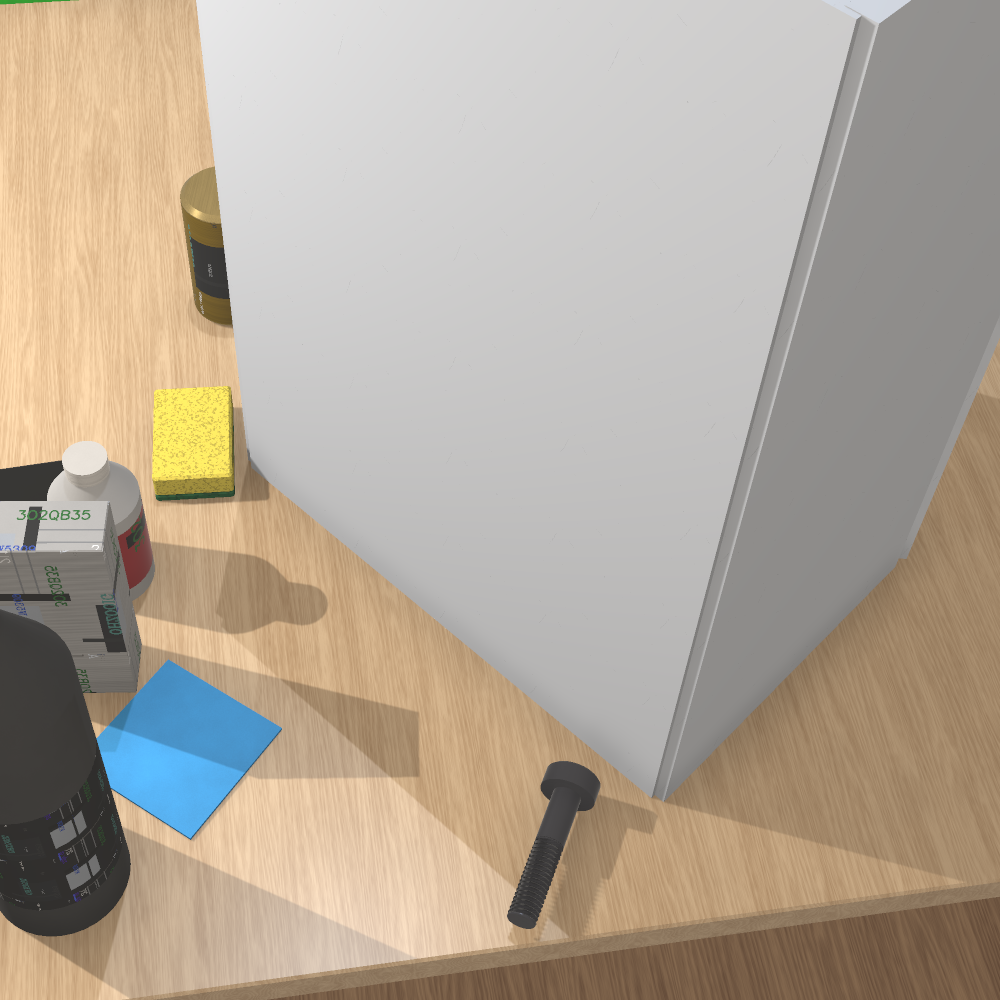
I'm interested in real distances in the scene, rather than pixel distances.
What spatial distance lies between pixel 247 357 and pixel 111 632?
21.9 centimetres

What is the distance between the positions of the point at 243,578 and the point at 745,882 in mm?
421

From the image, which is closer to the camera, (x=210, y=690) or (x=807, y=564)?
(x=807, y=564)

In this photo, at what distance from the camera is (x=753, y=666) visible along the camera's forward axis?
1.076 meters

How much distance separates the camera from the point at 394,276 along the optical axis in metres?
0.956

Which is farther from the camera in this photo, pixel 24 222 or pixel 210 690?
pixel 24 222

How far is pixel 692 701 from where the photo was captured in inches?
39.61

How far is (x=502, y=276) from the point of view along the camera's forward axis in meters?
0.878

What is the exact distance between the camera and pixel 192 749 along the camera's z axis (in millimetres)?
1113

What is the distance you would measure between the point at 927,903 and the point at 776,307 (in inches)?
20.93

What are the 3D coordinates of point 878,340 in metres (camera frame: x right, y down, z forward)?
(0.199, -0.084, 0.856)

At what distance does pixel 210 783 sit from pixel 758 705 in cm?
38.6

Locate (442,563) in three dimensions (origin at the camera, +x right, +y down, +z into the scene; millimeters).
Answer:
(-40, 44, 1129)

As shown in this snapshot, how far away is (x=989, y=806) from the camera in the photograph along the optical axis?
111.9 cm

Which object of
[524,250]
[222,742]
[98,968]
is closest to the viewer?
[524,250]

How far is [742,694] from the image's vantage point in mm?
1100

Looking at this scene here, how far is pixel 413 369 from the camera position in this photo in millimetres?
1003

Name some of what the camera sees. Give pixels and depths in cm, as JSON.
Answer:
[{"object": "bolt", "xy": [552, 836], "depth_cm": 105.8}, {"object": "sponge", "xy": [193, 443], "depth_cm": 124.5}]
